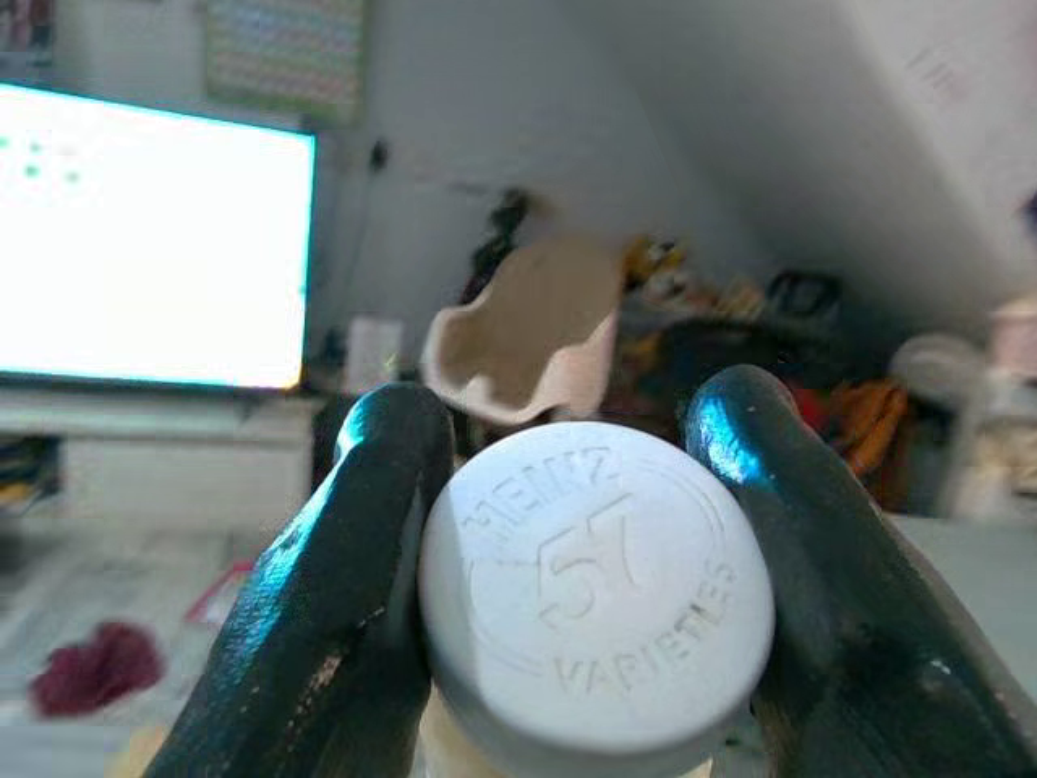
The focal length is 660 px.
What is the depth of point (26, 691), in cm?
105.1
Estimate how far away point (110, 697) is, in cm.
105.8
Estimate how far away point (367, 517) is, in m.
0.06
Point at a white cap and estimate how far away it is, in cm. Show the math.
Position in the image: (600, 607)
Endpoints: (422, 600), (772, 600)
Size in pixels = 772 - 422 = 350 px
True size ~ 3.6 cm
Distance from the camera = focal length * true size / size in pixels = 660 * 3.6 / 350 = 6.8 cm
